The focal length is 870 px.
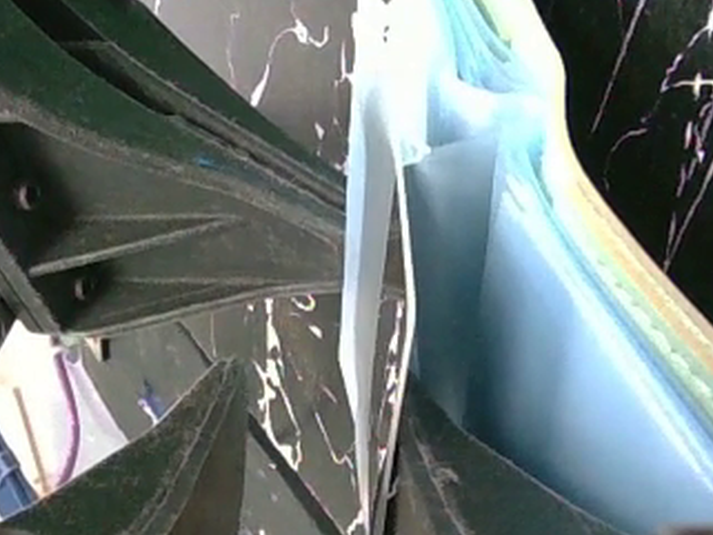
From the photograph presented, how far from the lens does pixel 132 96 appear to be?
17.4 cm

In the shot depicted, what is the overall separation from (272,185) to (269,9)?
79 millimetres

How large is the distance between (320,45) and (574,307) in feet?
0.418

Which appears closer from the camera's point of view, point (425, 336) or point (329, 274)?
point (425, 336)

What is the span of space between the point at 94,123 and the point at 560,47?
0.085 m

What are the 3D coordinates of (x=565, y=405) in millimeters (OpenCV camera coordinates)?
(27, 18, 116)

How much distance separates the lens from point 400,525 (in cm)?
10.0

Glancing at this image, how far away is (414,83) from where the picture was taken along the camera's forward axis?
0.130m

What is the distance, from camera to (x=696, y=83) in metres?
0.134

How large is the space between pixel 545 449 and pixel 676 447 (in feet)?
0.075

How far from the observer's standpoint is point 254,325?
296 mm

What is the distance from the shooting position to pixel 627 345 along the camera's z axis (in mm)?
105

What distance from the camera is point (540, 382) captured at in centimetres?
12.0

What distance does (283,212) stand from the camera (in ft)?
0.582

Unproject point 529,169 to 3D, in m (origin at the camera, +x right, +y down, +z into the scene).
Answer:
(0.023, -0.013, 0.119)

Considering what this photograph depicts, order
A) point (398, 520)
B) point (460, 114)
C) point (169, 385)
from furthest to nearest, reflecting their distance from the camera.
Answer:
point (169, 385) > point (460, 114) > point (398, 520)

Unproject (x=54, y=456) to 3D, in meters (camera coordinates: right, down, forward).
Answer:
(-0.256, 0.159, 0.724)

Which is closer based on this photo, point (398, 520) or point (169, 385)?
point (398, 520)

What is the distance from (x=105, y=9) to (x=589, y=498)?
128 millimetres

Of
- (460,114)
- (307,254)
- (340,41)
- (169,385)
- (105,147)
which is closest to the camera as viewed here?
(460,114)

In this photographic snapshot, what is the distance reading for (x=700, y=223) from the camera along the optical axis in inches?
5.47

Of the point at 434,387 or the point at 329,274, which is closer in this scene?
the point at 434,387

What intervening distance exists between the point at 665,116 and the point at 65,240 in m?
0.122
